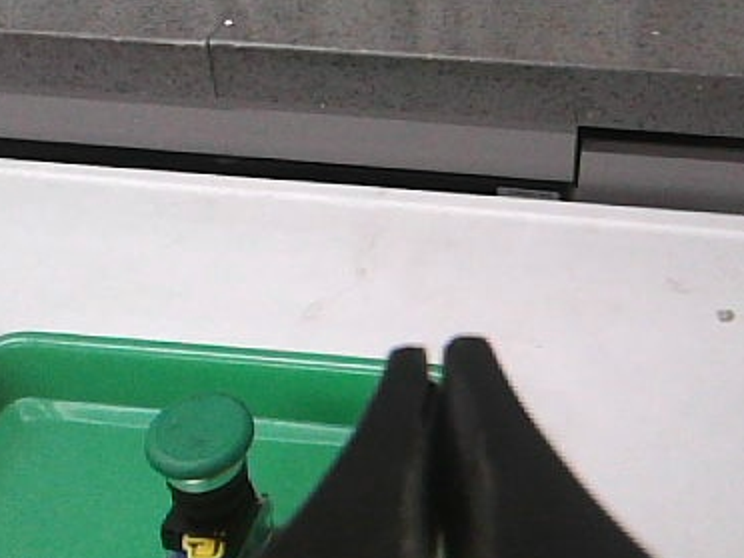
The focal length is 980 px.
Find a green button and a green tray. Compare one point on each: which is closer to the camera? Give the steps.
Green button: at (201, 437), depth: about 35.9 cm
Green tray: at (1, 531), depth: about 41.7 cm
Depths: 35.9 < 41.7
Answer: green button
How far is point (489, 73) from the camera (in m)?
0.572
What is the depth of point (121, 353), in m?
0.471
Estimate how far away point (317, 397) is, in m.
0.462
